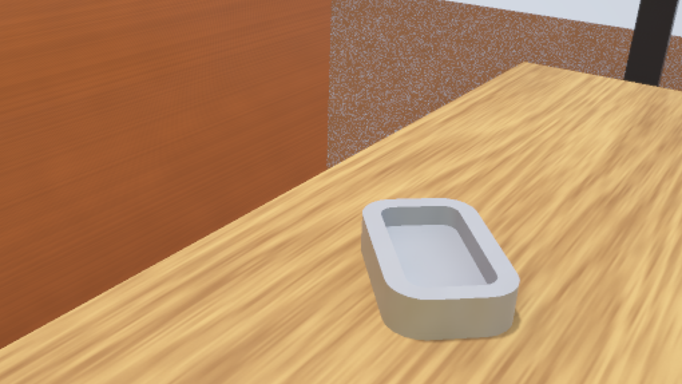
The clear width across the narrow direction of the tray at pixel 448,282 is 35 mm.
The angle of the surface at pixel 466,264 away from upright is 89 deg.
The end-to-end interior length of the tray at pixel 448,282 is 66 mm.
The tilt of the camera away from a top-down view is 65 deg.
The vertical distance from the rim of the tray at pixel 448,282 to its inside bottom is 10 mm.
